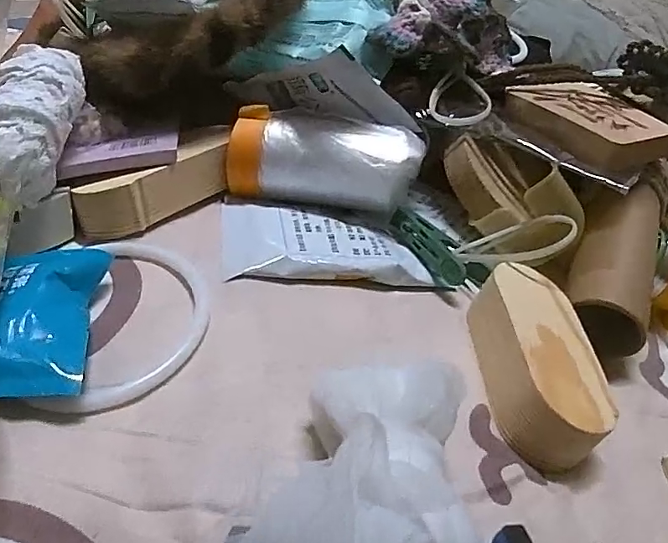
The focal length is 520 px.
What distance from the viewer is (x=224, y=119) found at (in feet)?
0.83

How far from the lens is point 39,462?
0.12 m

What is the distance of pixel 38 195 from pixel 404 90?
0.555ft

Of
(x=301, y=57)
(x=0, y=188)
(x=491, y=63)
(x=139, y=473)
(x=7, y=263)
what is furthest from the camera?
(x=491, y=63)

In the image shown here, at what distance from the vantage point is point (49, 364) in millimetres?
136

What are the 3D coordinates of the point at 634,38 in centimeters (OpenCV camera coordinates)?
(49.7, -44.9, 73.2)

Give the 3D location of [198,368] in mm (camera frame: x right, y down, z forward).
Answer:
(-44, 29, 159)

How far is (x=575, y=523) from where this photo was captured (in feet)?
0.44

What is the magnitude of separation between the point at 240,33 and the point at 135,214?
9.4cm

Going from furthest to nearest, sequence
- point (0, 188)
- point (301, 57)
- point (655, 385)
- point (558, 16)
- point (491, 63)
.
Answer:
point (558, 16), point (491, 63), point (301, 57), point (655, 385), point (0, 188)

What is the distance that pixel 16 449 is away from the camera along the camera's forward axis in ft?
0.40

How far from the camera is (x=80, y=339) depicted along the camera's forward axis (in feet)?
0.48

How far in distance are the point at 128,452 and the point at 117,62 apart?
0.17 metres

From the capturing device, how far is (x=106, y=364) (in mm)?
154

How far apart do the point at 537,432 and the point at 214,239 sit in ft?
0.48

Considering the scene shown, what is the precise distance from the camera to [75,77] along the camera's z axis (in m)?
0.20

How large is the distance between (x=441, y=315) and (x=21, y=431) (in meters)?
0.16

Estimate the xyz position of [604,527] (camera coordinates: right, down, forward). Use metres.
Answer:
(0.089, 0.079, 0.135)

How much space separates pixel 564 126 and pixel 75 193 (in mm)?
219

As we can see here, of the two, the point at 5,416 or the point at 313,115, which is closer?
the point at 5,416

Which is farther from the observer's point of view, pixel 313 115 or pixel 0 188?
pixel 313 115

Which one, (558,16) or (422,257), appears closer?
(422,257)

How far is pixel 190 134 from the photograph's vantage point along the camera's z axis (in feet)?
0.78
